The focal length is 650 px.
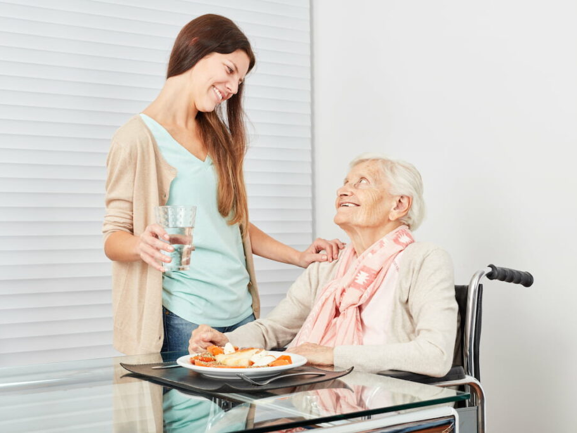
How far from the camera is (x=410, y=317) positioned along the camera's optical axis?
1788mm

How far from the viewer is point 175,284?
1.85m

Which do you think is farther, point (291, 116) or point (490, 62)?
point (291, 116)

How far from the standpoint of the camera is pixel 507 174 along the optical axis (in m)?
2.20

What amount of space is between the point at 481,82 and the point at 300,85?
1103 mm

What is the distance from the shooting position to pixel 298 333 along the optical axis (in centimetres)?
192

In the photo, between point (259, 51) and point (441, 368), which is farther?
point (259, 51)

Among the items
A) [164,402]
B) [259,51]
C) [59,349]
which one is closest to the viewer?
[164,402]

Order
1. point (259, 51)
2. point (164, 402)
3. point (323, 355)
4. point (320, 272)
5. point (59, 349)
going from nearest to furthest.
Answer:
point (164, 402), point (323, 355), point (320, 272), point (59, 349), point (259, 51)

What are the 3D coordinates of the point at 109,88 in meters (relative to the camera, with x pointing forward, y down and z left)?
(2.73, -0.54, 0.75)

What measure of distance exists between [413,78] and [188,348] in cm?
152

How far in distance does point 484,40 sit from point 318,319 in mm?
1193

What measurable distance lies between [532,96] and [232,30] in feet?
3.26

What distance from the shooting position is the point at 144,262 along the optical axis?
181cm

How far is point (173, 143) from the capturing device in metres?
1.88

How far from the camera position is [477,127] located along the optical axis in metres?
2.33

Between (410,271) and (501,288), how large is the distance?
1.91 feet

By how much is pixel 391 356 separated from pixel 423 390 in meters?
0.47

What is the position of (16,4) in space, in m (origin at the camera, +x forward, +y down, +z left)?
(2.55, -0.83, 1.06)

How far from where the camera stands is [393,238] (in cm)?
190

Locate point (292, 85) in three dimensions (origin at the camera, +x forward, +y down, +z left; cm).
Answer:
(319, -64, -2)

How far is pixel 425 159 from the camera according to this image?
2.56m

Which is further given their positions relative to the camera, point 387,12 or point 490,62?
point 387,12
